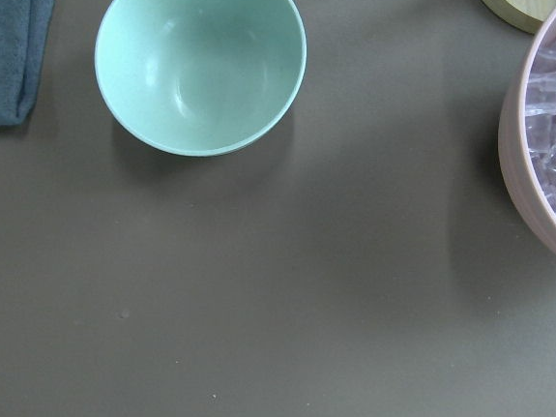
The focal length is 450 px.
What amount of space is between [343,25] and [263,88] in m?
0.084

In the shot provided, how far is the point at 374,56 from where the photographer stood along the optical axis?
0.335 meters

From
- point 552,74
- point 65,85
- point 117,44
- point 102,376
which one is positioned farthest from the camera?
point 65,85

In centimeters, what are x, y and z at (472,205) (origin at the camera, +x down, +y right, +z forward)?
(-0.2, 14.1, 32.1)

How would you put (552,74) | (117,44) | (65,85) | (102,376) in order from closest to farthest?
(552,74)
(117,44)
(102,376)
(65,85)

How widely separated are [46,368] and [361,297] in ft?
0.748

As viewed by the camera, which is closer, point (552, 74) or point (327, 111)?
point (552, 74)

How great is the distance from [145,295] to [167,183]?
8.2 centimetres

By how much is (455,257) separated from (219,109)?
0.201 metres

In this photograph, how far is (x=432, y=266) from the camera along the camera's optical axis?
12.52 inches

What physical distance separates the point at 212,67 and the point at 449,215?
8.06 inches

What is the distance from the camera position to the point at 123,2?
0.289 meters

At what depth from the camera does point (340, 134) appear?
330 mm

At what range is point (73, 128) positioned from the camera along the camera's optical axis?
33.8cm

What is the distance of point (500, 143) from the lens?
0.270 metres

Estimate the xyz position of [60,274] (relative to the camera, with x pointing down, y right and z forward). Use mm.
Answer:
(48, -157, 327)

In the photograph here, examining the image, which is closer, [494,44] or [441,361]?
[441,361]

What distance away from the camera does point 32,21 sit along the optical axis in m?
0.341

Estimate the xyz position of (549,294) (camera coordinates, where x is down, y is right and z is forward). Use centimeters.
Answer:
(6.1, 19.2, 31.3)

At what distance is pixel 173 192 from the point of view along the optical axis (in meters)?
0.330

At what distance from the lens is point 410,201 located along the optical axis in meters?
0.323

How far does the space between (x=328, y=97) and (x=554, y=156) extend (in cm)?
15.5
